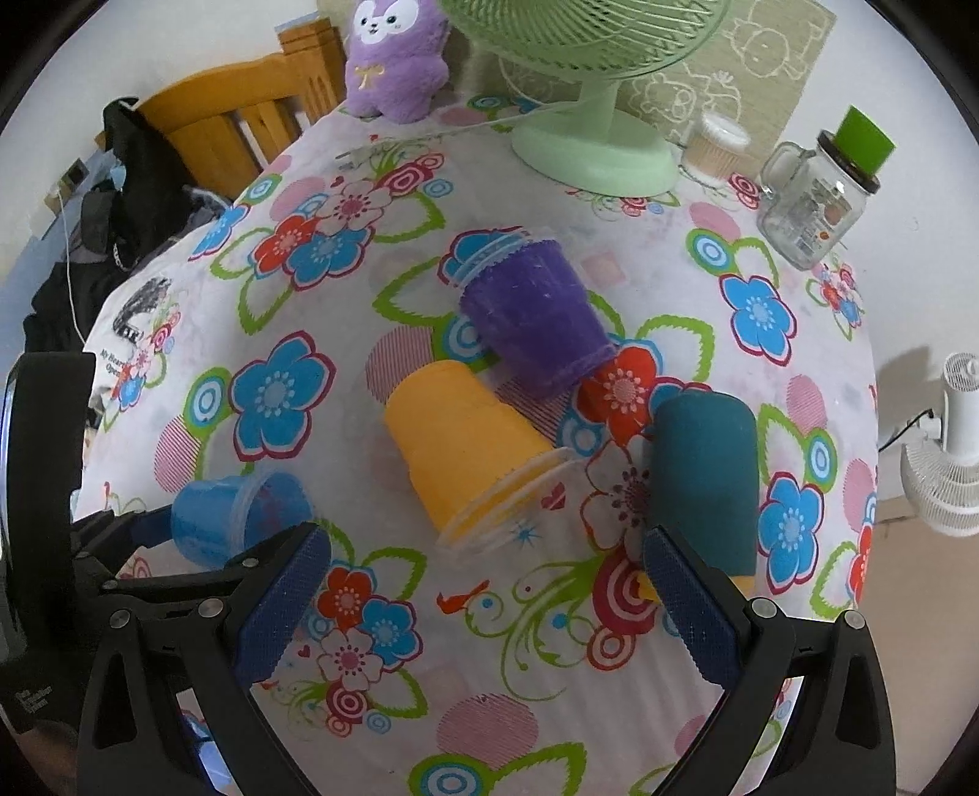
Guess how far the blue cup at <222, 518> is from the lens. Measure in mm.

Approx. 137 millimetres.

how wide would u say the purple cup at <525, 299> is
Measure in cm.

Approx. 6.0 centimetres.

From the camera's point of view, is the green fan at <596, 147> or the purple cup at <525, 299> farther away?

The green fan.

